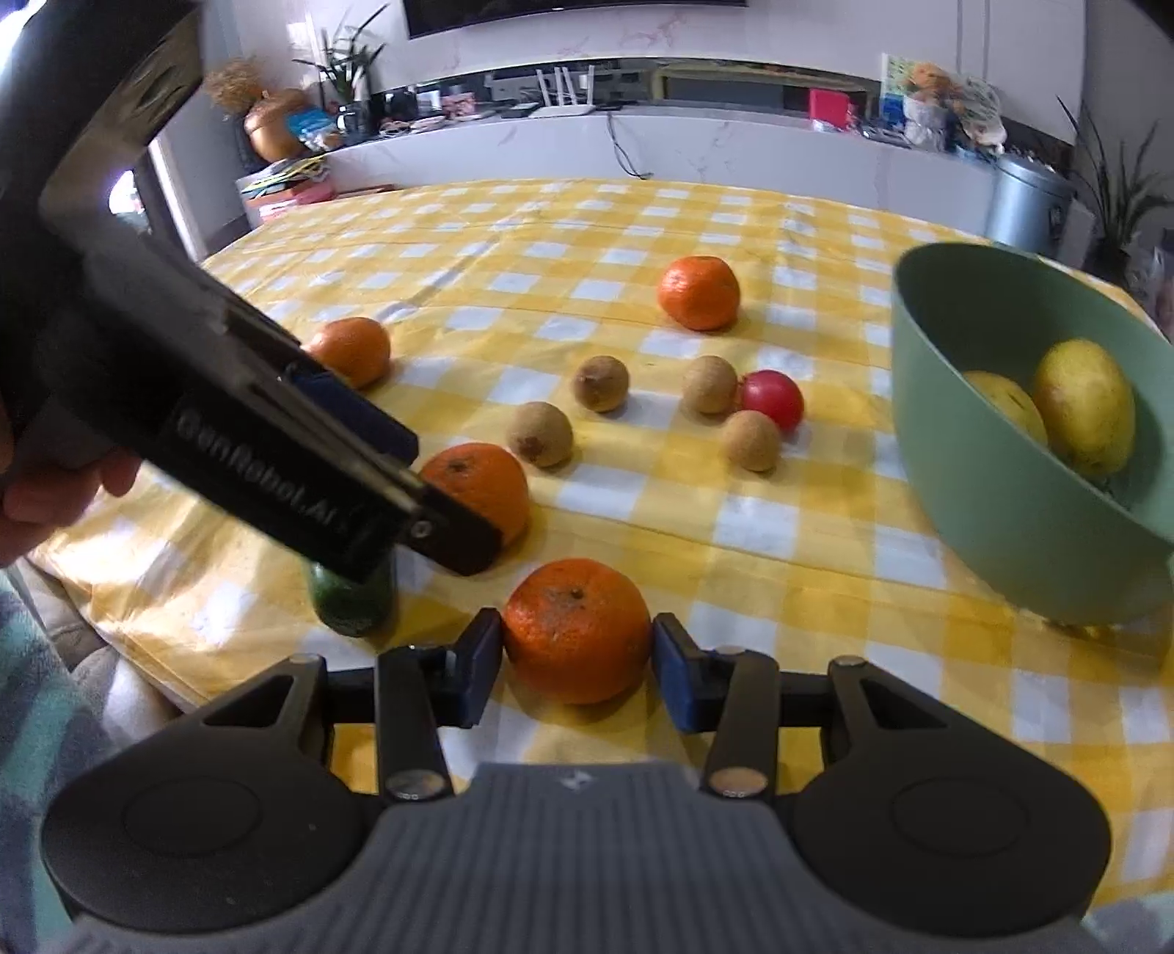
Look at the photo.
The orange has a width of 3.7 centimeters.
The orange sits 12.6 centimeters from the camera.
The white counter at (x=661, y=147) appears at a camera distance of 141.6 centimeters.
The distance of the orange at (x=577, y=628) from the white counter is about 170.1 centimeters.
